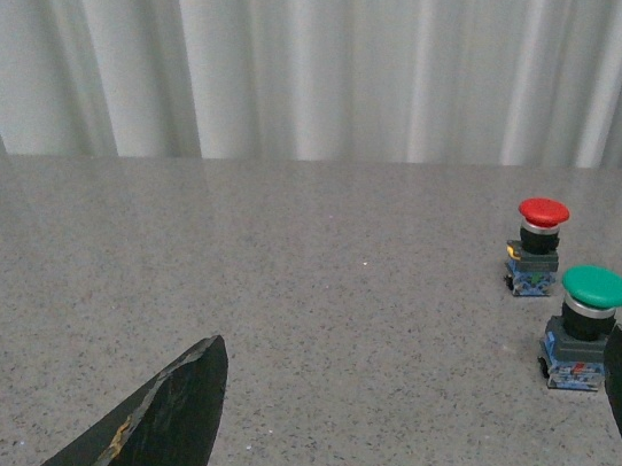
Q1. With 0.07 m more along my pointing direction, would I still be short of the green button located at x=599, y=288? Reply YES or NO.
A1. YES

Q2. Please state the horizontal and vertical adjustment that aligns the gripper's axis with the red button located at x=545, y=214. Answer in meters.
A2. right 0.126 m, down 0.078 m

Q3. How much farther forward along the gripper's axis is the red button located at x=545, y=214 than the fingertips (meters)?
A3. 0.231 m

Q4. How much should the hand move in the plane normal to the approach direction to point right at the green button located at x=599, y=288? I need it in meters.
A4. right 0.122 m, down 0.076 m

